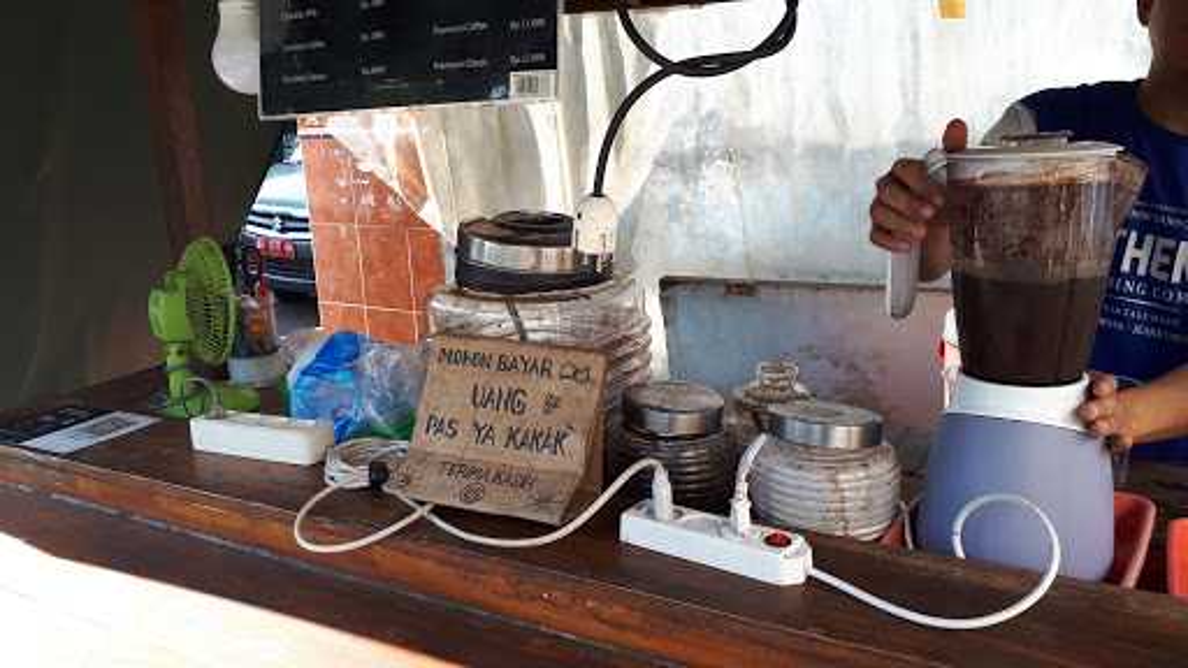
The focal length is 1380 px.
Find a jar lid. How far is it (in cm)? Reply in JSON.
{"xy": [525, 244], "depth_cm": 143.1}
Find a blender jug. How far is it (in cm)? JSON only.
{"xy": [1029, 253], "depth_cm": 121.8}
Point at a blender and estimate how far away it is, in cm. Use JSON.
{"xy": [1024, 349], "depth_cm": 120.6}
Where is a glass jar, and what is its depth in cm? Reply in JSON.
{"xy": [827, 472], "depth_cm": 126.3}
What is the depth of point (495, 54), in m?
1.74
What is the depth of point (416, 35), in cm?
183.3
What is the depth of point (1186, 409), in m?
1.28
